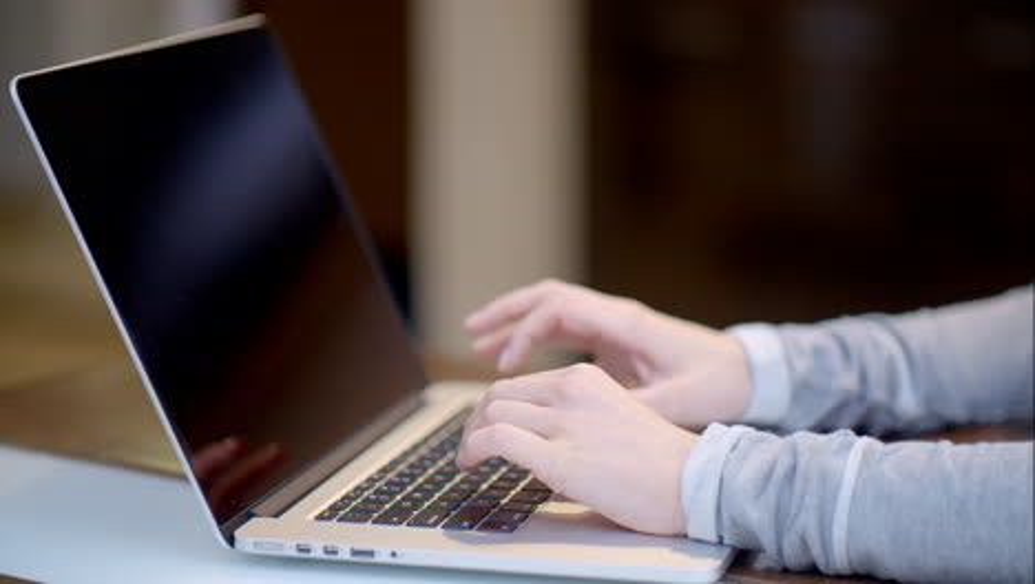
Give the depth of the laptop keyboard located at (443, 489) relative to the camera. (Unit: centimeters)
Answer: approx. 114.5 cm
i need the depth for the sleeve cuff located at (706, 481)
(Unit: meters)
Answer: approx. 1.057 m
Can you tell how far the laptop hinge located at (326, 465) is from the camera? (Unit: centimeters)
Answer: approx. 118.3 cm
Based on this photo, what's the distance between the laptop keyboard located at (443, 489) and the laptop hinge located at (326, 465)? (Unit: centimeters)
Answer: approx. 7.4 cm
